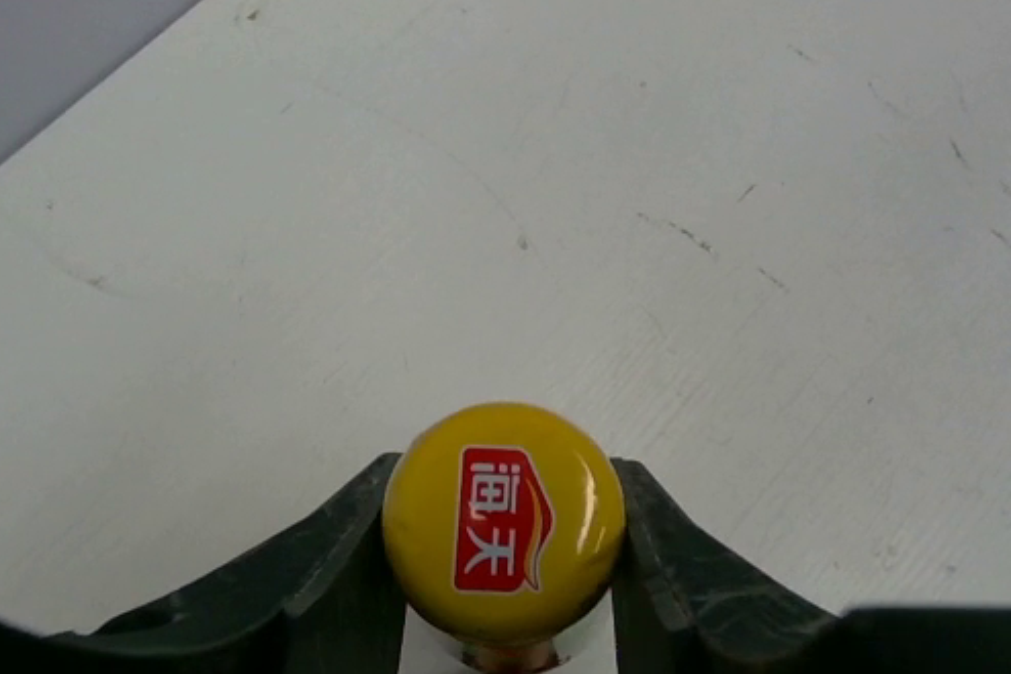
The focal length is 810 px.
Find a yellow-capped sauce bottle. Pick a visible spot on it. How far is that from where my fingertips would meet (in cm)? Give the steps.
Where the fingertips would meet: pixel (512, 477), depth ~ 14.9 cm
Yellow-capped sauce bottle: pixel (504, 502), depth ~ 11.3 cm
Forward = object depth - fingertip depth = 11.3 - 14.9 = -3.6 cm
Right of the fingertips ~ 0.0 cm
Down from the fingertips ~ -0.1 cm
Total distance = sqrt(forward**2 + right**2 + down**2) = sqrt((-3.6)**2 + 0.0**2 + (-0.1)**2) = 3.6 cm
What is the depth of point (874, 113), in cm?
34.9
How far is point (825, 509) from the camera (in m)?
0.301
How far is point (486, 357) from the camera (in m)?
0.310
